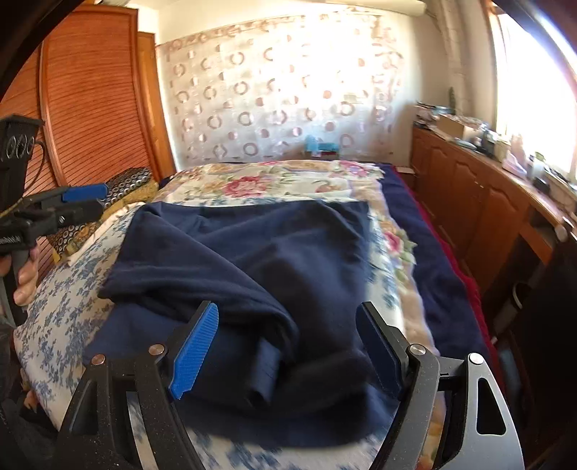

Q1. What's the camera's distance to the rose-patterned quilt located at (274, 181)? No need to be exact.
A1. 117cm

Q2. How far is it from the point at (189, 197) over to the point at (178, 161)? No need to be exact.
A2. 132cm

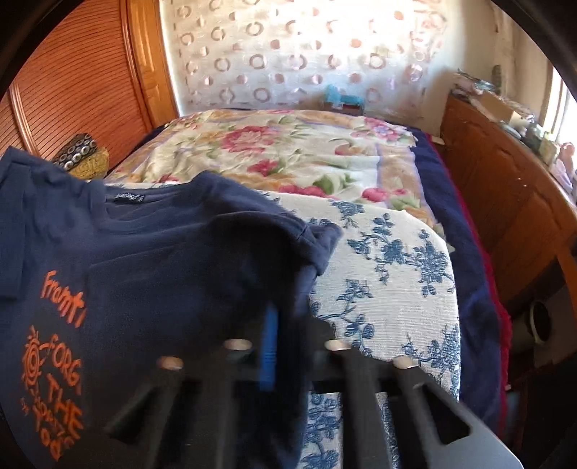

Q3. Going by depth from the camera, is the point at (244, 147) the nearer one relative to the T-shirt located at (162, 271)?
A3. No

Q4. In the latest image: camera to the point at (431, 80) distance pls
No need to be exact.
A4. 106cm

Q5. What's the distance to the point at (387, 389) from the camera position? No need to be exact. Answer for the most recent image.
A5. 6cm

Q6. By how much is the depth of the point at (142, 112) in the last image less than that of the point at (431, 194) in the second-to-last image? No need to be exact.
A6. 58cm

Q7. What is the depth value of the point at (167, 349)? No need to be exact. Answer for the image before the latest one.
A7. 7cm

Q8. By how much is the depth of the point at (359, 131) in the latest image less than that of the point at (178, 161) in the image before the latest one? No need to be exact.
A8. 119cm

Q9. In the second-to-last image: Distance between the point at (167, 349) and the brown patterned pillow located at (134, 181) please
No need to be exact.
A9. 51cm

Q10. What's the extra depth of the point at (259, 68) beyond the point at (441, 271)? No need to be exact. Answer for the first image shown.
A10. 89cm

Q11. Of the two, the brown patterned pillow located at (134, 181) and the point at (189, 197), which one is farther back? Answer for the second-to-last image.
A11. The point at (189, 197)

